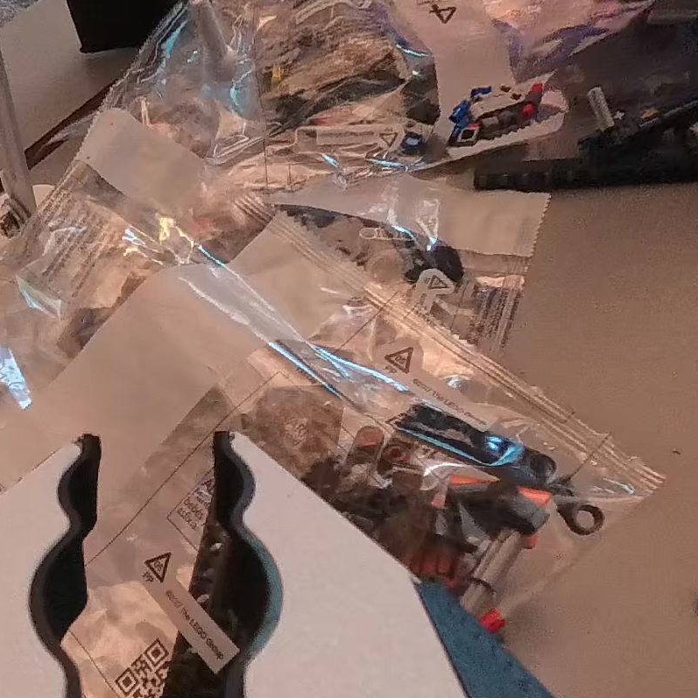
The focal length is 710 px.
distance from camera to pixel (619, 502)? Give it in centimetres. 23.5 centimetres or so.
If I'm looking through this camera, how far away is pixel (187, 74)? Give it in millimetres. 384 millimetres or so.
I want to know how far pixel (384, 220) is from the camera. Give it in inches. I'd say 12.8 inches.
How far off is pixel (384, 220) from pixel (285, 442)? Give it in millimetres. About 154 millimetres, straight-line.
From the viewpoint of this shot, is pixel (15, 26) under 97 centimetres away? Yes
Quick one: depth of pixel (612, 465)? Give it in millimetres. Close to 233 millimetres.
